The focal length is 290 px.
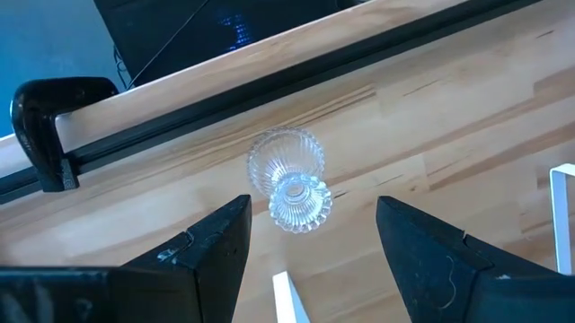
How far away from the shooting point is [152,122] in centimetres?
22.1

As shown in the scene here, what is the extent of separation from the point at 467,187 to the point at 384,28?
0.179m

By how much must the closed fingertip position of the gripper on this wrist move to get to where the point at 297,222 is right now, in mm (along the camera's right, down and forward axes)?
(-5, 17, 74)

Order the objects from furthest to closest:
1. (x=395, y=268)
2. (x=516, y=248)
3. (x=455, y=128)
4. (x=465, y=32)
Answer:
(x=516, y=248)
(x=455, y=128)
(x=465, y=32)
(x=395, y=268)

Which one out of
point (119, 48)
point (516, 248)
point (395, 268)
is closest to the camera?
point (395, 268)

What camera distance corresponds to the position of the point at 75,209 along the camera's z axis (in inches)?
9.92

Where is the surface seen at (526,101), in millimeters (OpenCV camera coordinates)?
(224, -59, 272)

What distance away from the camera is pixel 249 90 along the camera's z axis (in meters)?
0.220

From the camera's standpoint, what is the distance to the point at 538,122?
0.280 m

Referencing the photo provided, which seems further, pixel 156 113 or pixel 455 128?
pixel 455 128

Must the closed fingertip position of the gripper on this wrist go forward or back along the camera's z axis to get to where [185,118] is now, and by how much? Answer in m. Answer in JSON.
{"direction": "forward", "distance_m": 0.111}

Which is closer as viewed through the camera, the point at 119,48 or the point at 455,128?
the point at 455,128

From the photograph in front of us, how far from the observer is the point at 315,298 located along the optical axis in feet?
1.018

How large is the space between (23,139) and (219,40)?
16.18 inches

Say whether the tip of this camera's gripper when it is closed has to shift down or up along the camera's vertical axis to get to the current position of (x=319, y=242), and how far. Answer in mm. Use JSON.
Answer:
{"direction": "down", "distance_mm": 59}

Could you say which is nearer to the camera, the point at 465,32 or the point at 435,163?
the point at 465,32

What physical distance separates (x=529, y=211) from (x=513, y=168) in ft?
0.193

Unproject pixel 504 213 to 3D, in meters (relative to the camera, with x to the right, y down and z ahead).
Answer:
(0.228, 0.052, 0.306)

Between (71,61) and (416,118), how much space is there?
1.059 metres

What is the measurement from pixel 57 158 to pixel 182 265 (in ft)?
0.708

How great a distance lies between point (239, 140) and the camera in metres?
0.252

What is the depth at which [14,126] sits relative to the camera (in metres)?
0.191

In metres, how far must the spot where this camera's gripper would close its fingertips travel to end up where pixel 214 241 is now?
0.048

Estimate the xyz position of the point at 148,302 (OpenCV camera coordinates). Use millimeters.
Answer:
(-21, 21, 43)

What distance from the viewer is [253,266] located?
11.41 inches

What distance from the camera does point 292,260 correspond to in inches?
11.54

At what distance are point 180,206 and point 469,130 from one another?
0.916 ft
